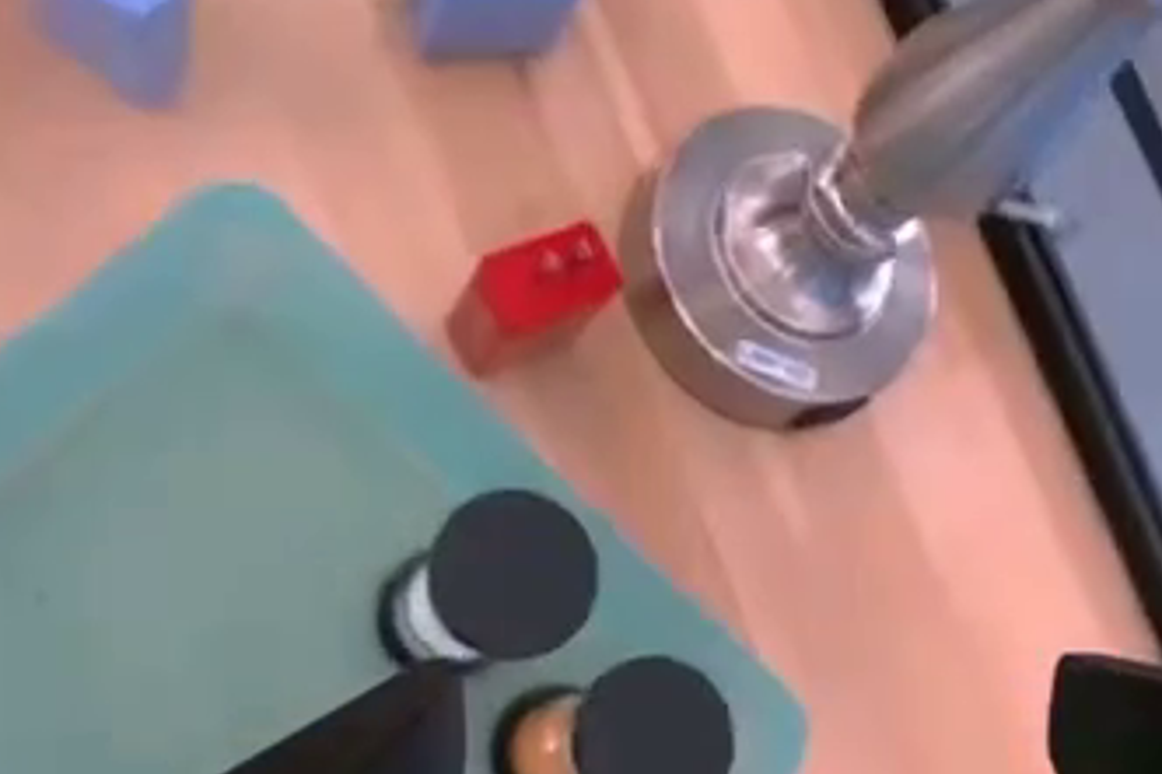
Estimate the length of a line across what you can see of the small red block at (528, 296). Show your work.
Real span ≈ 6.3 cm
Edges: (451, 329), (612, 262)
Span in pixels = √((612 − 451)² + (329 − 262)²) = 174 px
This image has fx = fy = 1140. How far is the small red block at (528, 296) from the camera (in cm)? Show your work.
Depth = focal length × real span ÷ span in pixels = 1140 × 6.3 ÷ 174 = 41.3 cm
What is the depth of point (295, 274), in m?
0.357
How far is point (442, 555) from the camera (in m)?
0.302
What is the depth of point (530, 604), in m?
0.307
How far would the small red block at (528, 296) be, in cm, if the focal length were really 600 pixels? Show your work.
Depth = focal length × real span ÷ span in pixels = 600 × 6.3 ÷ 174 = 21.7 cm
